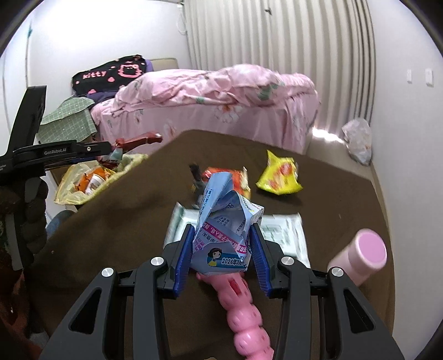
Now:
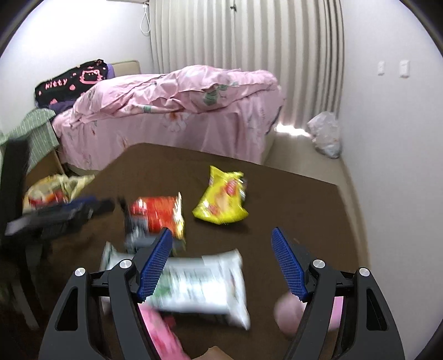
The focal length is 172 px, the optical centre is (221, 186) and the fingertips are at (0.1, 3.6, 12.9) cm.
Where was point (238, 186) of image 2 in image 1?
[293, 167]
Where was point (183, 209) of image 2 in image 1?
[248, 180]
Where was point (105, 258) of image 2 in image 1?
[176, 216]
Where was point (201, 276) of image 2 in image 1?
[272, 230]
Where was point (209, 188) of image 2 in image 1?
[267, 168]
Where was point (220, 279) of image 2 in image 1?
[288, 233]
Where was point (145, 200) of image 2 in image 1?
[213, 170]
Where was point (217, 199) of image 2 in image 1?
[275, 176]
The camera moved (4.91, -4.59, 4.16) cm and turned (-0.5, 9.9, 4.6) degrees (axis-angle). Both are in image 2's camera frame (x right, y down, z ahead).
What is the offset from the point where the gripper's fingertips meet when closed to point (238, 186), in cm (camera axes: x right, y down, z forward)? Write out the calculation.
Same point in image 1: (293, 167)
Lens distortion: small
Corrected for the turn = (293, 167) rotated by (0.5, -9.9, -4.6) degrees = (259, 162)
Shift in y = 162 − 186 = -24 px
Pixels from centre = 162 − 186 = -24 px
Depth = (focal length × move down − pixels from centre × move ahead) / shift = (172 × (-4.59) − (-24) × 4.16) / (-24) = (-789.48 − (-99.84)) / (-24) = -689.64 / (-24) = 28.7 cm
Right of the camera = (x − centre x) × depth / focal length = (238 − 221) × 28.7 / 172 = 2.8 cm
Down from the camera = (y − centre y) × depth / focal length = (186 − 186) × 28.7 / 172 = 0.0 cm
Offset = (right, down, depth) − fingertips = (2.8, 0.0, 28.7) − (0.1, 3.6, 12.9) = (2.7, -3.6, 15.8) cm
If I closed now, would that point be between the fingertips? no
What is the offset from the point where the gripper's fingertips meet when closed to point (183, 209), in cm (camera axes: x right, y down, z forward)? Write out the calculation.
Same point in image 1: (248, 180)
Lens distortion: small
Corrected for the turn = (248, 180) rotated by (0.5, -9.9, -4.6) degrees = (217, 178)
Shift in x = 217 − 183 = 34 px
Pixels from centre = 217 − 221 = -4 px
Depth = (focal length × move right − pixels from centre × move ahead) / shift = (172 × 4.91 − (-4) × 4.16) / 34 = (844.52 − (-16.64)) / 34 = 861.16 / 34 = 25.3 cm
Right of the camera ≈ -5.8 cm
Down from the camera ≈ 3.5 cm
Offset = (right, down, depth) − fingertips = (-5.8, 3.5, 25.3) − (0.1, 3.6, 12.9) = (-5.9, -0.1, 12.4) cm
If I closed now, would that point be between the fingertips? no
